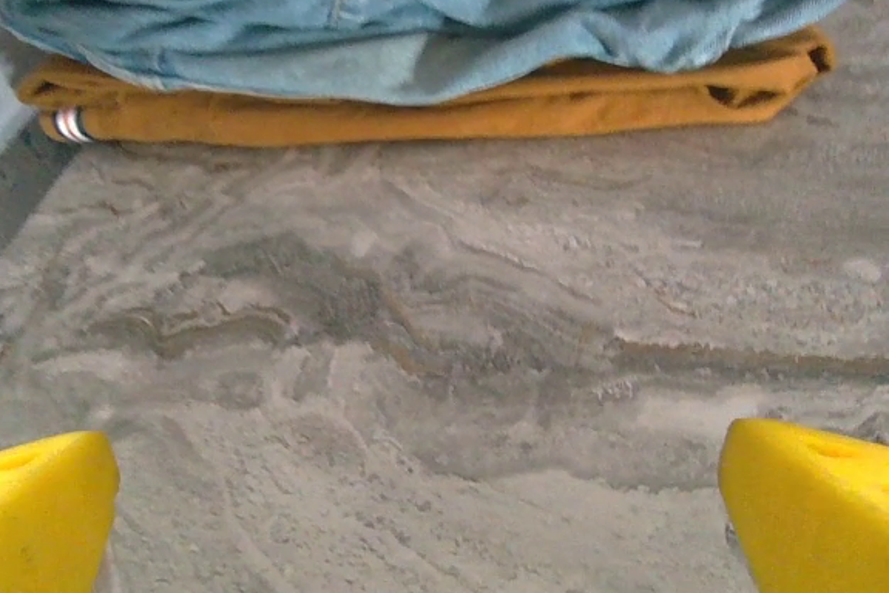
Which side would I find the brown cloth at (442,118) on relative to my fingers, left or right? Tell me briefly.

Right for the brown cloth at (442,118).

How far forward until the jaws are level with the brown cloth at (442,118)? Tell me briefly.

I'd say 19.9 cm.

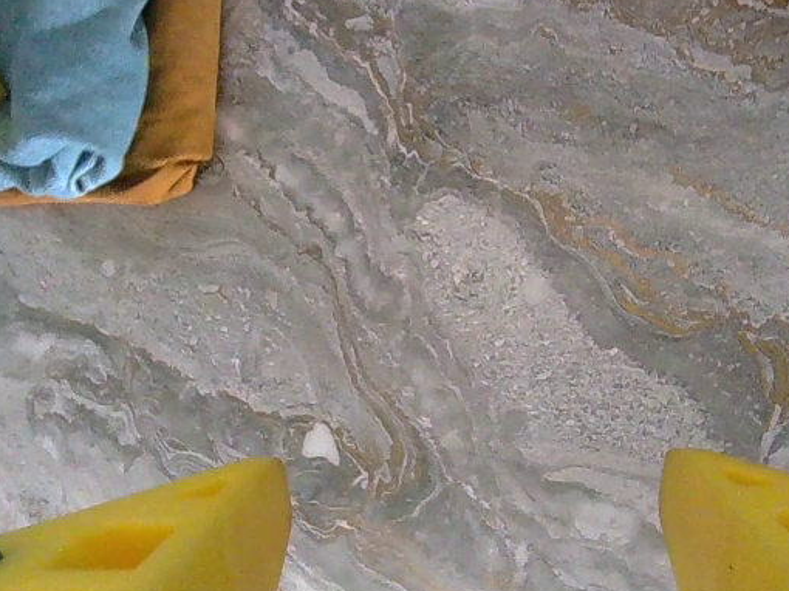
Which side would I find the mustard cloth at (183,37) on relative to my fingers, left or right? Tell me briefly.

Left for the mustard cloth at (183,37).

How far forward until the jaws are level with the mustard cloth at (183,37)? Tell me briefly.

I'd say 25.9 cm.

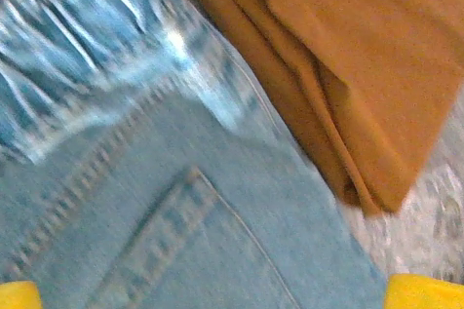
How far forward until the jaws are level with the back patch pocket at (199,282)? Tell me briefly.

I'd say 9.3 cm.

